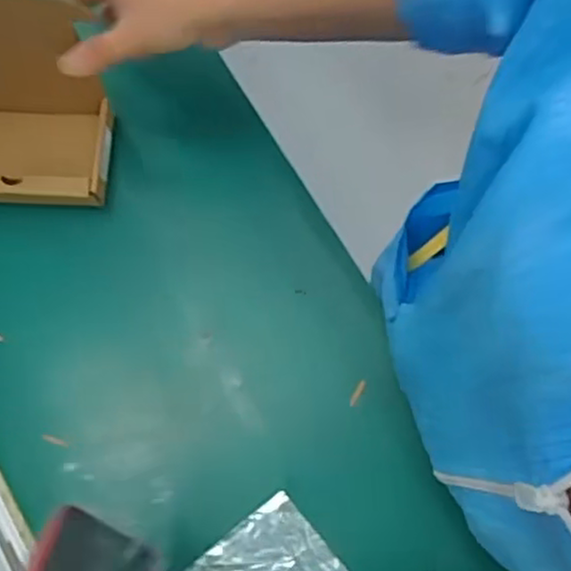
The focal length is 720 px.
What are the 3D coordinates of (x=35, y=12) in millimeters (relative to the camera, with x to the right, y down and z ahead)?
(-158, -171, 470)

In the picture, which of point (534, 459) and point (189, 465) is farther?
point (189, 465)

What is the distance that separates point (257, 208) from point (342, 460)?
0.204m

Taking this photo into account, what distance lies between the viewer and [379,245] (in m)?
1.001

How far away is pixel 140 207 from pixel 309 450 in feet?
0.756

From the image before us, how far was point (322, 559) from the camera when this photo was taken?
0.475 metres

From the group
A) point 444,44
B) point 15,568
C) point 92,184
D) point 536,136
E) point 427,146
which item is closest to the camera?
point 536,136

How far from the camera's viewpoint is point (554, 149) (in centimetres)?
23.6

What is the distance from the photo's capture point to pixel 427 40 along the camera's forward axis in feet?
1.418

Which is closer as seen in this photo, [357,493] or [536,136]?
[536,136]

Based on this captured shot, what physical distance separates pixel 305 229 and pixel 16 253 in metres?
0.223

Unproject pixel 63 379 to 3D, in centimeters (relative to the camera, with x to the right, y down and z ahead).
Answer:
(-16.4, 6.9, 52.3)

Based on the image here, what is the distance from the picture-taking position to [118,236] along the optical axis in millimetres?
559

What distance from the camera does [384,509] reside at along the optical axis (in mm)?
484

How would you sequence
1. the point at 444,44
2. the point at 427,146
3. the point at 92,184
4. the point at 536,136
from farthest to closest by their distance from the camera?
the point at 427,146 > the point at 92,184 > the point at 444,44 > the point at 536,136

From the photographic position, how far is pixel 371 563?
1.550 ft

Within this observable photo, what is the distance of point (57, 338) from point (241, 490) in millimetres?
179

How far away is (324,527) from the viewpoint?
482 mm

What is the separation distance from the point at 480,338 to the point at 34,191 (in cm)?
37.2

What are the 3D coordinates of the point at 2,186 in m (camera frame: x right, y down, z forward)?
(-0.211, -0.073, 0.541)

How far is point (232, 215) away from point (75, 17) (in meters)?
0.173

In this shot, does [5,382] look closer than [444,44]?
No

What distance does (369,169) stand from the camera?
3.112 feet
